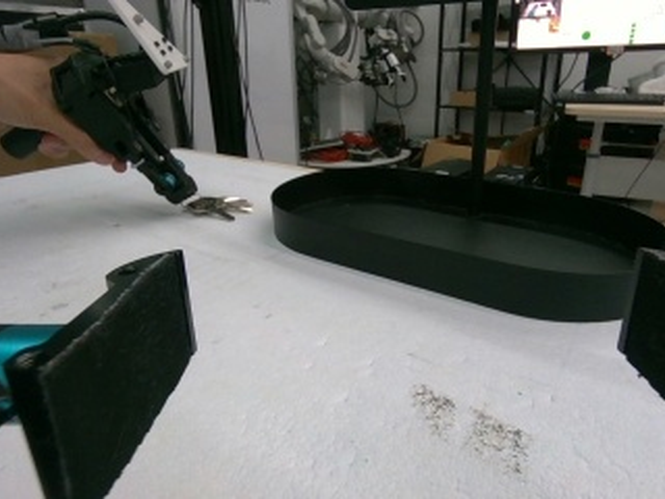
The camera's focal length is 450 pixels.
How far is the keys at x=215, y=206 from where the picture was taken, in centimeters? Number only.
44.1

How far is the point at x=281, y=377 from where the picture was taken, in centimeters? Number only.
20.9

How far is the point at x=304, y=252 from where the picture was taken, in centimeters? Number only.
33.3

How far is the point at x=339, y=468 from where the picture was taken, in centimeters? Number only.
16.2

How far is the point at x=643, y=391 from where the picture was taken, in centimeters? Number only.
18.7

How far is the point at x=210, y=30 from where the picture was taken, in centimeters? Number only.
138.4

